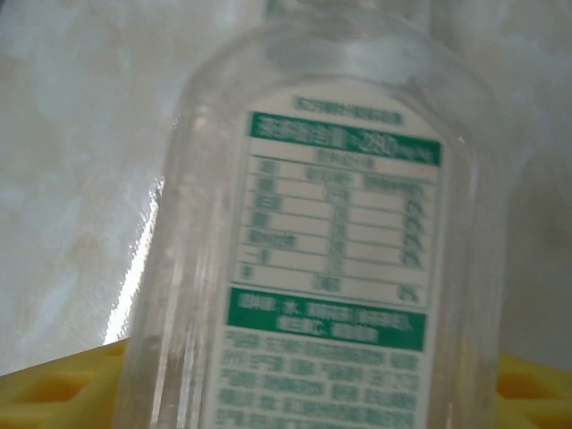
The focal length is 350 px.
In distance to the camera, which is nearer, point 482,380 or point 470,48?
point 482,380

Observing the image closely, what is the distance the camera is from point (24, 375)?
68 millimetres

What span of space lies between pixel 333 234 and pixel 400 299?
0.016 meters

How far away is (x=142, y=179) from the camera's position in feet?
0.366

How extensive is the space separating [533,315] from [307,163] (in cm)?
8.8

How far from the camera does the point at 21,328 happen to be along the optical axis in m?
0.111

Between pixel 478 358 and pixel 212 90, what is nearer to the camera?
pixel 478 358

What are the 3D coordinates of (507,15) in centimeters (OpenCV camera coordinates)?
(6.9, -6.3, 10.9)

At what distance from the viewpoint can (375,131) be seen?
0.205 ft

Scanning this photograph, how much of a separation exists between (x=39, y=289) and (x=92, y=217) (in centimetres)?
2.8

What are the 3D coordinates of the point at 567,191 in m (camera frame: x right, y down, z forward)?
(0.084, -0.008, 0.104)

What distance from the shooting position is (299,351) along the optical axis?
6.0 cm

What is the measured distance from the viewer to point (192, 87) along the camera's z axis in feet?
0.369

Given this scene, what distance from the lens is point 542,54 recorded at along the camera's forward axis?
0.107m

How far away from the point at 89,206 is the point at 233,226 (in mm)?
73

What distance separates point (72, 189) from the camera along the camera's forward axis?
0.113m
